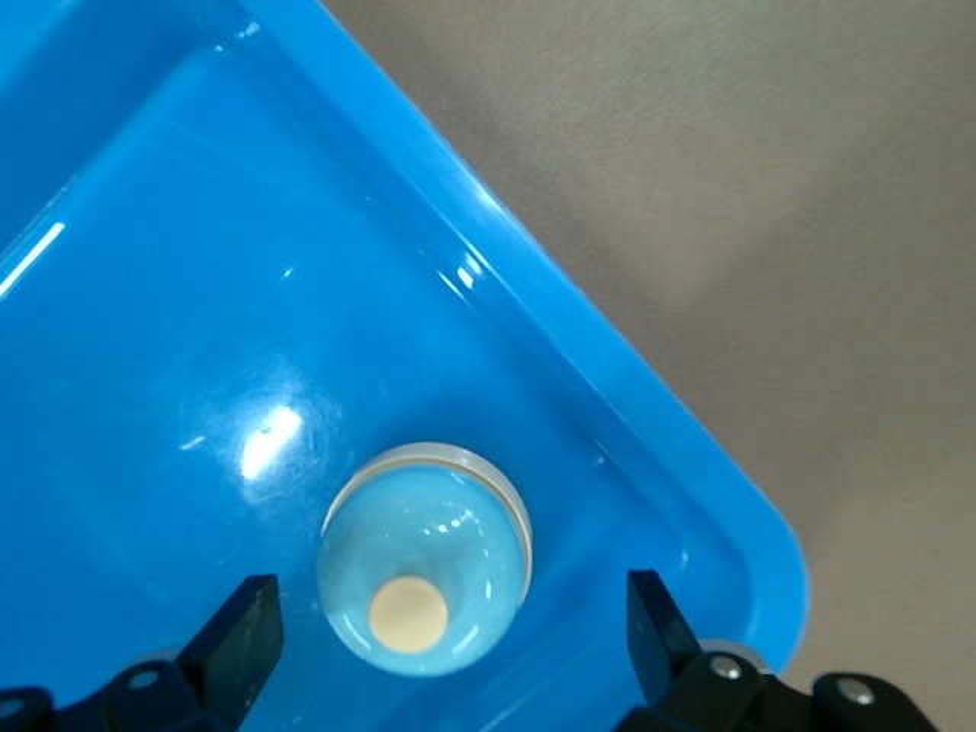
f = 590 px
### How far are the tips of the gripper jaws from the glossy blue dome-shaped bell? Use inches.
0.6 inches

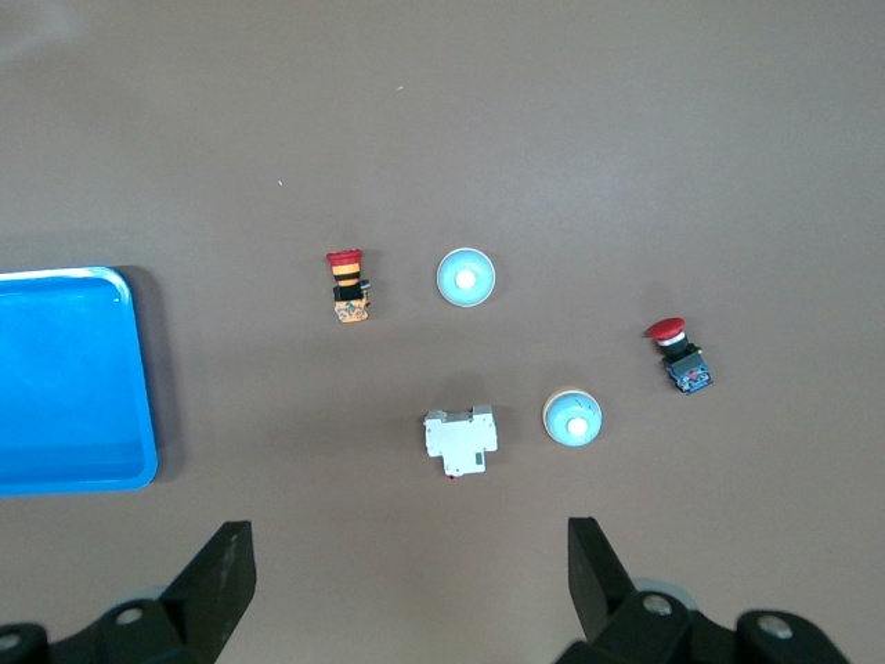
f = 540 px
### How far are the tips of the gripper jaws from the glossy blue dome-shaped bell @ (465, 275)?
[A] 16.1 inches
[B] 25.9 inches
A

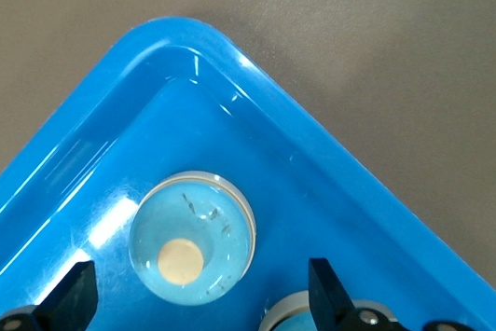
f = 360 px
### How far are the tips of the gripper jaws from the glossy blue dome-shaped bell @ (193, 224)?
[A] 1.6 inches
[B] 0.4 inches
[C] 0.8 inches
C

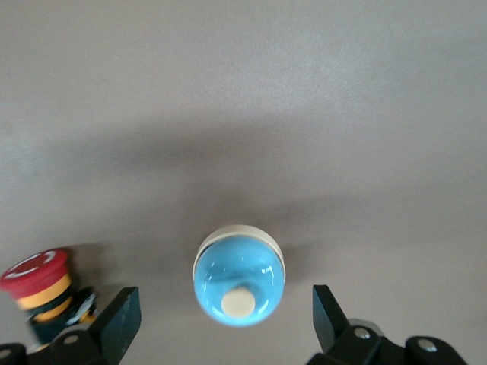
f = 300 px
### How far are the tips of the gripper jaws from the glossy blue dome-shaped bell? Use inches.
0.6 inches

